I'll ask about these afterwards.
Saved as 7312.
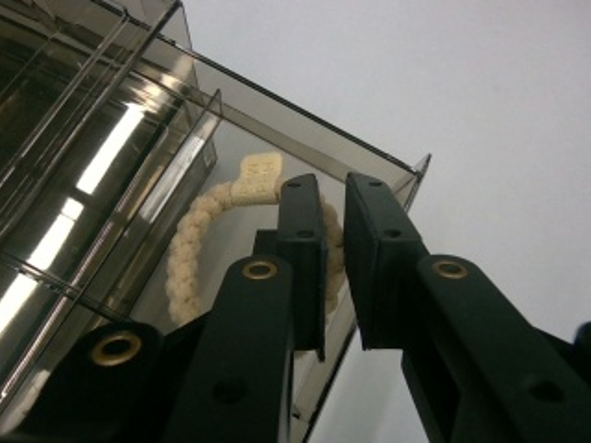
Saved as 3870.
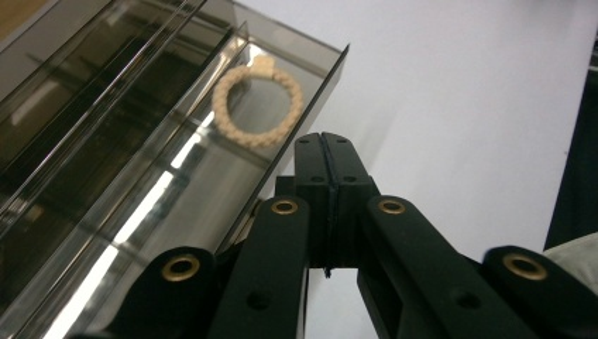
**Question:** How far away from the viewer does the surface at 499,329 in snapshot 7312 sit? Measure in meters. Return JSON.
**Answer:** {"estimate_m": 0.060}

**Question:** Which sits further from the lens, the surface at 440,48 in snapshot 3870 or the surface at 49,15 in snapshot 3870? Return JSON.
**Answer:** {"estimate": "surface at 440,48 in snapshot 3870"}

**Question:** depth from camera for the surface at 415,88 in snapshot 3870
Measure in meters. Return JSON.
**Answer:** {"estimate_m": 0.275}

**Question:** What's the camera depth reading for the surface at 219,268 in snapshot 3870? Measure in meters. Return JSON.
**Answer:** {"estimate_m": 0.064}

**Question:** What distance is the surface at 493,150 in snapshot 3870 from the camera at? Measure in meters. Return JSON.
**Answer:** {"estimate_m": 0.252}

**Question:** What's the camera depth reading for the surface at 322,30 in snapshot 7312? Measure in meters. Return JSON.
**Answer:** {"estimate_m": 0.243}

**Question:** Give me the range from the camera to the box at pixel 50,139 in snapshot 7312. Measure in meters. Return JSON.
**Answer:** {"estimate_m": 0.095}

